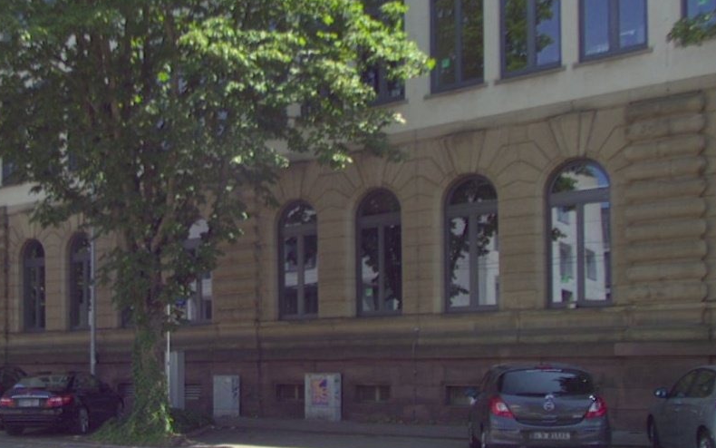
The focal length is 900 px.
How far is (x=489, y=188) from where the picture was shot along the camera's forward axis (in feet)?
67.4

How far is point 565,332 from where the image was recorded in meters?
19.4

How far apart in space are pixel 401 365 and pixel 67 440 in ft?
25.9

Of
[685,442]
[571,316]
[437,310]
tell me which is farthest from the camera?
[437,310]

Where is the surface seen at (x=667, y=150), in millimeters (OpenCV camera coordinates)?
(5608, -1234, 18824)

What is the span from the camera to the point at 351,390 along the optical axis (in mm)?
21255

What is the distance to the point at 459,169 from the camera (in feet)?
68.4

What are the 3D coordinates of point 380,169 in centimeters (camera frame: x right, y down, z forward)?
(44, -120, 2175)

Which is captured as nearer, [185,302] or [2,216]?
[185,302]

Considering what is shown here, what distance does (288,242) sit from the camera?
2328 cm

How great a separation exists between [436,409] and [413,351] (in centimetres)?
136

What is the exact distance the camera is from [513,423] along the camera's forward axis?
1301 centimetres

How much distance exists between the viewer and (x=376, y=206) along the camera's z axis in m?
22.6

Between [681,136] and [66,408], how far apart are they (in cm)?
1293

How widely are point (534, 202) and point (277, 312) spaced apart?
680cm

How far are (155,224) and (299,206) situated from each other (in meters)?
5.34

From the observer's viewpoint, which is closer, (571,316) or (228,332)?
(571,316)

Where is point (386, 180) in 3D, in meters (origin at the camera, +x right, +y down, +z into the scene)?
(0.58, -0.95, 21.71)

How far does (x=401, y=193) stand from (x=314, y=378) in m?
4.69

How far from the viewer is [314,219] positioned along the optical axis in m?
24.8

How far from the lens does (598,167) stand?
19.6m

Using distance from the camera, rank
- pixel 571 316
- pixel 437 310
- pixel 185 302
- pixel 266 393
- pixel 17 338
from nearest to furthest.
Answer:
pixel 185 302
pixel 571 316
pixel 437 310
pixel 266 393
pixel 17 338

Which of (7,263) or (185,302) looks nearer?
(185,302)
